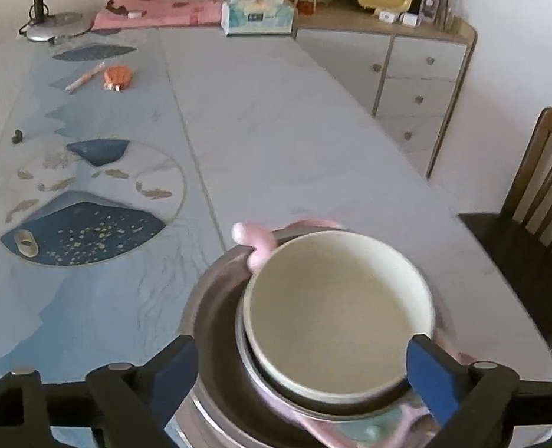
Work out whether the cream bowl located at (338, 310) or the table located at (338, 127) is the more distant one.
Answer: table
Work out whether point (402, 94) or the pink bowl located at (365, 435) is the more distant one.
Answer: point (402, 94)
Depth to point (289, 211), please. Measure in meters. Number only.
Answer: 0.511
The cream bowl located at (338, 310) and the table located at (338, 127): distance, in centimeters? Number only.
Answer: 47.5
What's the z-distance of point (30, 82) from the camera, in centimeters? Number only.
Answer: 73.1
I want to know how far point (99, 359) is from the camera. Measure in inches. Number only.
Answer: 13.4
